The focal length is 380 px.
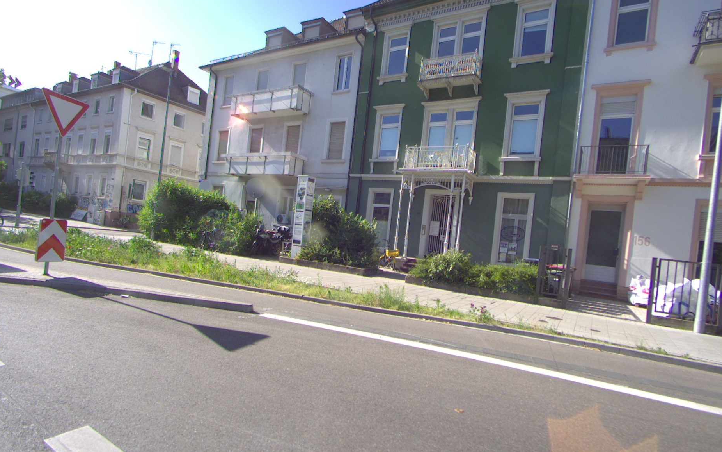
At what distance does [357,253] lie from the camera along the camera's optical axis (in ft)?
50.2

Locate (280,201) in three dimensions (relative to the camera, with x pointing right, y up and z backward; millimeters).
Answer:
(-4717, 1380, -22489)

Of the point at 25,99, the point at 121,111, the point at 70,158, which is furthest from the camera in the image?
the point at 25,99

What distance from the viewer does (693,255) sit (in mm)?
12555

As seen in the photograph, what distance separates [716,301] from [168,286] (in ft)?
42.6

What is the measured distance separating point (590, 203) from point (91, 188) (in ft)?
127

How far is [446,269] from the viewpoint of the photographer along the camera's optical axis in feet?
39.3

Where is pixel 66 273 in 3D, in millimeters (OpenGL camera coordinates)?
(-6352, -991, -8258)

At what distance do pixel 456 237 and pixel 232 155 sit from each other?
15671mm

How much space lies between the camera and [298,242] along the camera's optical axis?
50.9ft

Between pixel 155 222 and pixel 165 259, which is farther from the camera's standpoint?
pixel 155 222

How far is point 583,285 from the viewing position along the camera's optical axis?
1435 centimetres

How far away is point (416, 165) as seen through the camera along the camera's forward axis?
16.6 m

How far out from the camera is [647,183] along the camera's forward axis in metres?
12.8

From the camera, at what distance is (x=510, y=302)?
10.6 m

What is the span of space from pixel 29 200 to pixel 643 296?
48239 millimetres

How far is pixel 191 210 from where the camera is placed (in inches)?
787

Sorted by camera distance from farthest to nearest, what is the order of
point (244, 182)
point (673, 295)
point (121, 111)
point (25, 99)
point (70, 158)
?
point (25, 99)
point (70, 158)
point (121, 111)
point (244, 182)
point (673, 295)

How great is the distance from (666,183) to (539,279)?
6450 mm

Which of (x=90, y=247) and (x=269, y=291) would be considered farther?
(x=90, y=247)

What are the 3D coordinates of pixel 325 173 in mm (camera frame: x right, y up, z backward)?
(-1941, 2691, -20793)

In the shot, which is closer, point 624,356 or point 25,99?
point 624,356

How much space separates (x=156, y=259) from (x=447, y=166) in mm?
11738
